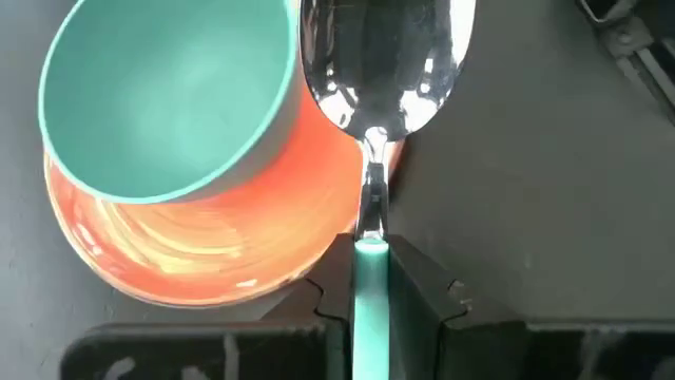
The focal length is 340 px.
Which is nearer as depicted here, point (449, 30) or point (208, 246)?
point (449, 30)

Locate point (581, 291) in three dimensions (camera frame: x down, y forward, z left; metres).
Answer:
(0.055, 0.189, -0.135)

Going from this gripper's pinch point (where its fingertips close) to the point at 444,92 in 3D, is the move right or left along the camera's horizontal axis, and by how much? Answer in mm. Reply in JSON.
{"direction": "right", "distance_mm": 18}

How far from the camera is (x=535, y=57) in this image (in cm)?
22.0

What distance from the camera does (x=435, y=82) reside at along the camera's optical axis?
0.298ft

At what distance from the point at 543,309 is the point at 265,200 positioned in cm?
17.9

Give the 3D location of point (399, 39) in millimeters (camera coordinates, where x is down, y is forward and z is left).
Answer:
(-39, 86, -15)

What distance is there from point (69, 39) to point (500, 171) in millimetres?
269

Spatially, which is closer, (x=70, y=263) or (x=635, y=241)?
(x=635, y=241)

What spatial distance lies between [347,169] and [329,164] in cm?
1.3

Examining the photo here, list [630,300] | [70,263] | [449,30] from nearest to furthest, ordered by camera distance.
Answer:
[449,30] < [630,300] < [70,263]

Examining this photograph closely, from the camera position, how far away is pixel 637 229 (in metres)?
0.190

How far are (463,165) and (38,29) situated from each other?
40.1 cm

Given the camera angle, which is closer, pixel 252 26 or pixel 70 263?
pixel 252 26

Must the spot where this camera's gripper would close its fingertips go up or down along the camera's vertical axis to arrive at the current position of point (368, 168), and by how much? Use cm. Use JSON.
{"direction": "up", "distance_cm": 2.6}

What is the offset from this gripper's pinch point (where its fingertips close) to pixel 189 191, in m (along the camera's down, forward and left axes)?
(-0.020, 0.051, 0.081)

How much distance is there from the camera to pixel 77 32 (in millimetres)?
199

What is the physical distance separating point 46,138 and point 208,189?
9.8cm

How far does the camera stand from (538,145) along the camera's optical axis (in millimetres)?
209

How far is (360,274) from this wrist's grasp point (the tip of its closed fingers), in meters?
0.020

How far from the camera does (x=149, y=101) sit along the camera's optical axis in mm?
231

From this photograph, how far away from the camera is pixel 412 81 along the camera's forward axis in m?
0.090

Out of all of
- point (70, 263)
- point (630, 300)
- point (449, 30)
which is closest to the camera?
point (449, 30)

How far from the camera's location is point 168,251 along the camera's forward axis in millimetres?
228

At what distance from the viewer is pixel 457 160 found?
0.217m

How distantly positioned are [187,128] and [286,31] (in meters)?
0.099

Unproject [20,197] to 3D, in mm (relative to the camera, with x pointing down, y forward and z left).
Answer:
(4, 284, 269)
